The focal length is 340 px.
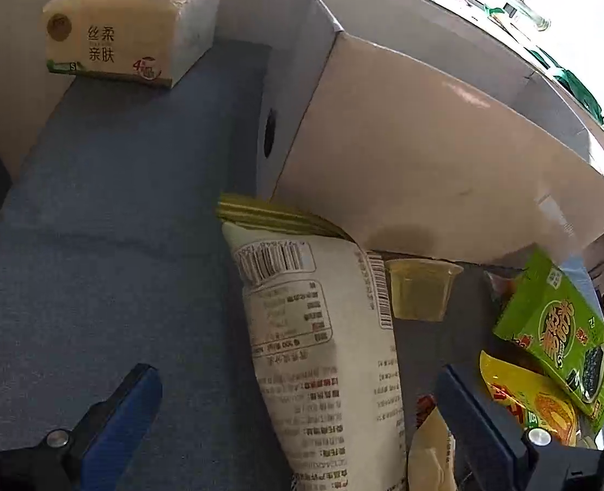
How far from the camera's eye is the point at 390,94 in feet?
0.36

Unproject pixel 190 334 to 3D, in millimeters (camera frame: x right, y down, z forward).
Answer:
(-51, 40, 144)

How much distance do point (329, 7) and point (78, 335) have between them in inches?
11.90

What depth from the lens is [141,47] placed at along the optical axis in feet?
0.65

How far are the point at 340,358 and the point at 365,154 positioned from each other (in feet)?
0.28

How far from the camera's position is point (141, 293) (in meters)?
0.15

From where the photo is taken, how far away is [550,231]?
19.4 cm

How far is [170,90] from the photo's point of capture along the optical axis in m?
0.23

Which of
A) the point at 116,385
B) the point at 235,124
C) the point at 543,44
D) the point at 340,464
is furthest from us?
the point at 543,44

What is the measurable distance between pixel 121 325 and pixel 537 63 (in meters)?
0.65

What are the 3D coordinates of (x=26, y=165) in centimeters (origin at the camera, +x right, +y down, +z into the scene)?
(-18.0, -5.7, 16.1)

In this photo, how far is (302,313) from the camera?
10.4cm

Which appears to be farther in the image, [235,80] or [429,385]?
[235,80]

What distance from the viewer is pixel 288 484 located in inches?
4.72

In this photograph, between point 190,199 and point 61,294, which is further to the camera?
point 190,199

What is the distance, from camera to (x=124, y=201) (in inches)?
6.67

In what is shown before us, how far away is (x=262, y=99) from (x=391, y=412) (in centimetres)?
24.3

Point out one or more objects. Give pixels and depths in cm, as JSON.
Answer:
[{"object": "jelly cup", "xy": [422, 288], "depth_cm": 17.5}, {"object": "tissue pack", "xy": [127, 30], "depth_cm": 18.4}, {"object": "white printed snack bag", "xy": [323, 383], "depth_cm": 9.3}]
